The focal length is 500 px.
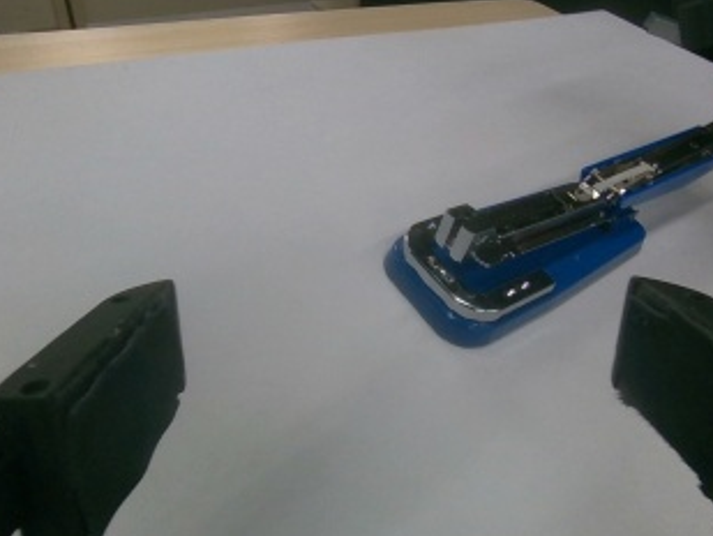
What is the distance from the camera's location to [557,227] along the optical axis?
0.214 m

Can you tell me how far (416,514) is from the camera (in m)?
0.146

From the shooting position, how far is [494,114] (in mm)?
337

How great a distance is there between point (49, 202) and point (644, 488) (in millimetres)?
250

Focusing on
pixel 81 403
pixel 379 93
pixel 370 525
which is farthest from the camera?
pixel 379 93

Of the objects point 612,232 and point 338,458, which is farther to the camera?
point 612,232

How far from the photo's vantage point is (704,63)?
48.9cm

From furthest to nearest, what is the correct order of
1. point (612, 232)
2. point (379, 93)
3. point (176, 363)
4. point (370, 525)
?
point (379, 93) > point (612, 232) > point (370, 525) > point (176, 363)

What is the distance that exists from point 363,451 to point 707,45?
266 mm

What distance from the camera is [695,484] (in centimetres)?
16.9

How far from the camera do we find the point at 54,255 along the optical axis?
19.0cm

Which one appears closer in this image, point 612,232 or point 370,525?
point 370,525

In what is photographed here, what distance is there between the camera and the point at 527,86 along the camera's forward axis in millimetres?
378

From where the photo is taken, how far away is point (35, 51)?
1.087 ft

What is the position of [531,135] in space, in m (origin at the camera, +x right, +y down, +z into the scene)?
(0.113, -0.086, 0.325)

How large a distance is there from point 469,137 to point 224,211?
0.163 m

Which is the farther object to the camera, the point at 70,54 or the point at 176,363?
the point at 70,54

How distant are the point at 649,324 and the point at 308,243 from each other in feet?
0.511

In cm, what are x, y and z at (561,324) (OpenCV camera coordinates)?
(8.6, 2.4, 21.0)

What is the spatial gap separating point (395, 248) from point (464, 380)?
6.1cm

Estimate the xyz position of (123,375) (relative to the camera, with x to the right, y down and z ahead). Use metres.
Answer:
(-0.034, 0.016, 0.072)

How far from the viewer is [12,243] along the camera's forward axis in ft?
0.624

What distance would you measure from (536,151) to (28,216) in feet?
0.896
